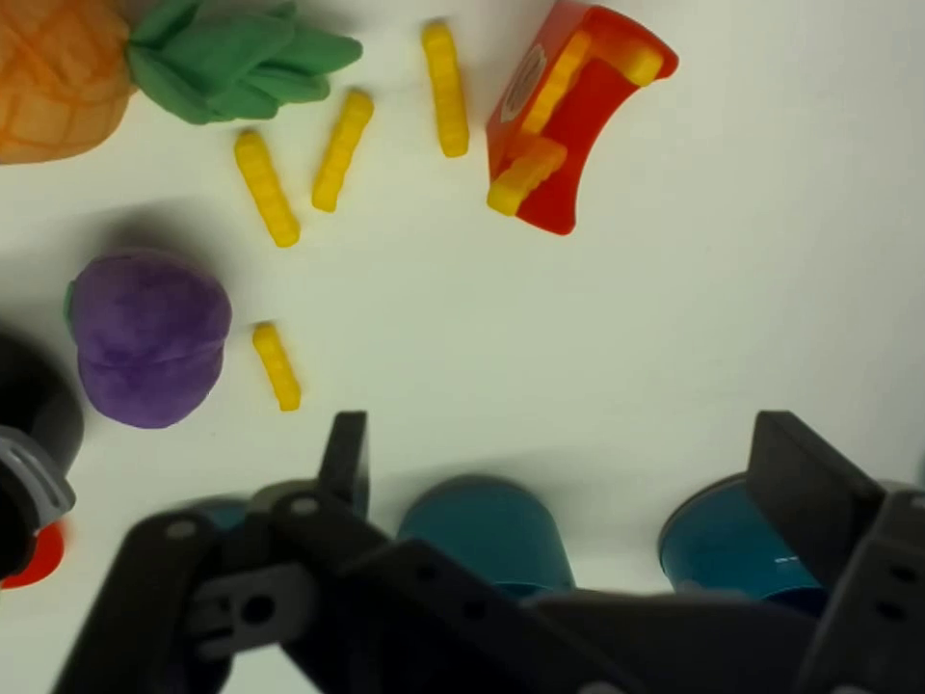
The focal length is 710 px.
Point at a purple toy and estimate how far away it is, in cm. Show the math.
Pixel: (146, 305)
Endpoints: (126, 423), (160, 253)
Apparent span = sqrt((160 - 126)**2 + (423 - 253)**2) = 173 px
Physical span ~ 7.7 cm
Depth = focal length * physical span / apparent span = 710 * 7.7 / 173 = 31.6 cm
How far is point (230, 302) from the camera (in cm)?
35.7
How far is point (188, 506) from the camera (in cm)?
44.6
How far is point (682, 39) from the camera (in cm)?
29.7
